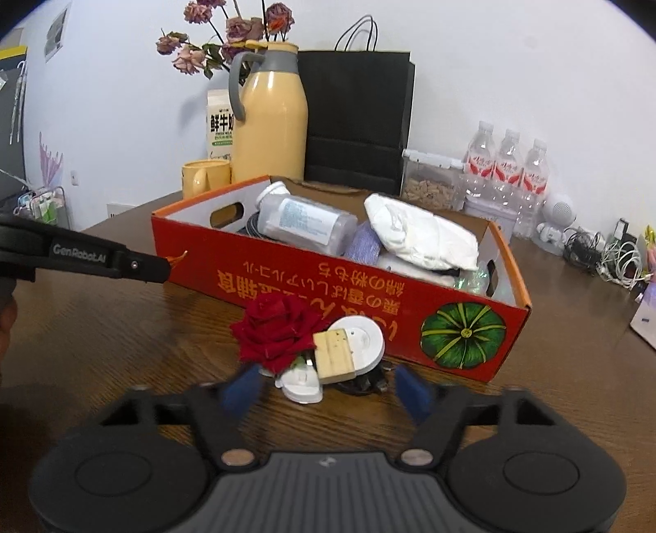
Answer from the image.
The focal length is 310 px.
Looking at this photo, what's the depth of the spot at <521, 303>? 17.7 cm
The spot at <451, 105> farther than the spot at <190, 218> by? 22.7 cm
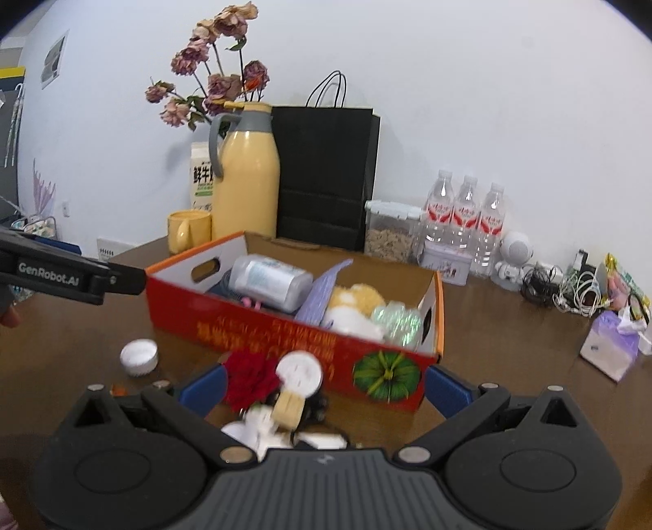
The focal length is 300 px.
Looking at this photo, what's the depth of the spot at <492, 334>? 41.3 cm
The spot at <549, 311> farther than the spot at <136, 389> by? 28.4 cm
